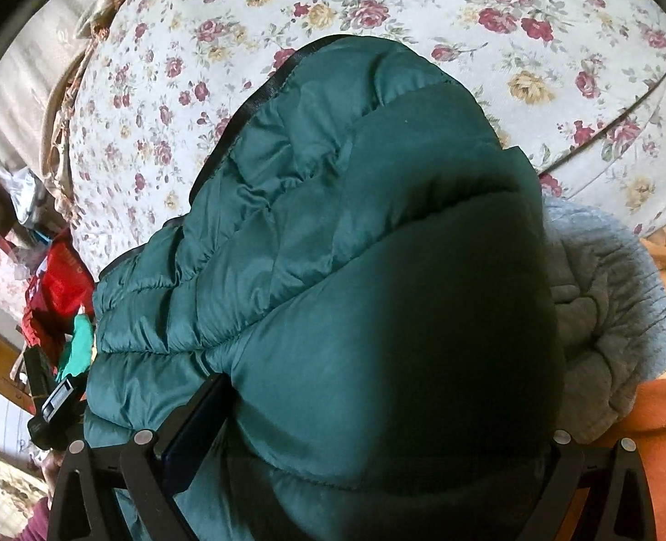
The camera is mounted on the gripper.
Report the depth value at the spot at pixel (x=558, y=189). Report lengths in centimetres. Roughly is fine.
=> Estimated at 12 cm.
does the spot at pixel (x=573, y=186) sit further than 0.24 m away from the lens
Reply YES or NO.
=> NO
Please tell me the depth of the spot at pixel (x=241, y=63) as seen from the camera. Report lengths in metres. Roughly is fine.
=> Close to 0.19 m.
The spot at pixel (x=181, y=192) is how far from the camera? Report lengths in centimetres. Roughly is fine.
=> It's roughly 27 cm from the lens.
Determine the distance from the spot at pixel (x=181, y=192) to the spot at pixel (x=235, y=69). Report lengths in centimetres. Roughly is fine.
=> I'd say 14 cm.
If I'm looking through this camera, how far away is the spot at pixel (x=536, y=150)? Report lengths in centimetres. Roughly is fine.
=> 12 cm.
